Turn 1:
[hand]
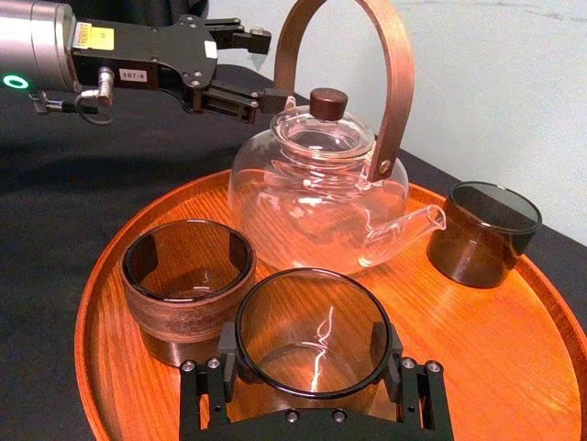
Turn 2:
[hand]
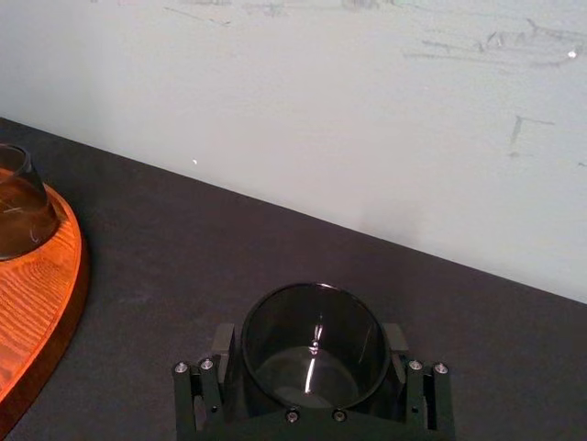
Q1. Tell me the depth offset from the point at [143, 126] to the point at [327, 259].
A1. That's about -72 mm.

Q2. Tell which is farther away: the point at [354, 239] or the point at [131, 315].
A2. Probably the point at [354, 239].

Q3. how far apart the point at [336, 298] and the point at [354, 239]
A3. They're about 136 mm apart.

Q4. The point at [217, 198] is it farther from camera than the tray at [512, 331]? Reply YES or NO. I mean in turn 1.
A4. YES.

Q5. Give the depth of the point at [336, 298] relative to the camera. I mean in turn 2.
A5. 190 mm from the camera.

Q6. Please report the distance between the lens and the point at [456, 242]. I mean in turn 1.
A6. 278 mm or so.

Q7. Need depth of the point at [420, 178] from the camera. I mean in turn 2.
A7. It's 283 mm away.

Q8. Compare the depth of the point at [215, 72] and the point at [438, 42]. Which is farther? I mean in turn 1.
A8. That's the point at [438, 42].

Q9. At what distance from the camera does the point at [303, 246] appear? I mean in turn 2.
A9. 307 mm, roughly.

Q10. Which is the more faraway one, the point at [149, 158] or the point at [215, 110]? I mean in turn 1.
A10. The point at [149, 158], by depth.

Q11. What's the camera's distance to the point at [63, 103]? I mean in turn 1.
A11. Depth: 292 mm.

